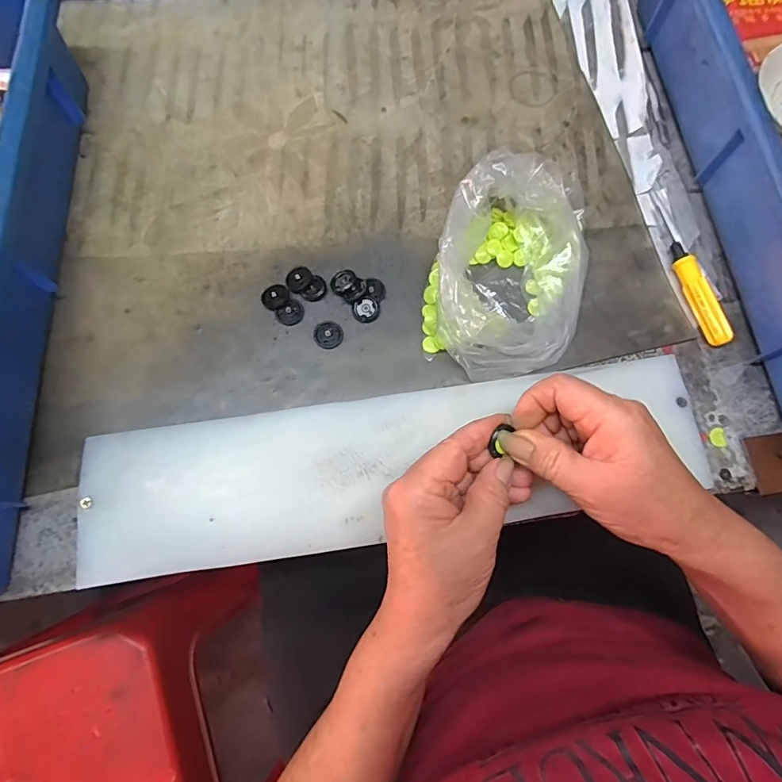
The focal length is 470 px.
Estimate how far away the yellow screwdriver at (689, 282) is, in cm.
35.0
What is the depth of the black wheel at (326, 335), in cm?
33.3
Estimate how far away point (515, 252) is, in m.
0.29
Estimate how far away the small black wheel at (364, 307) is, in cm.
33.9
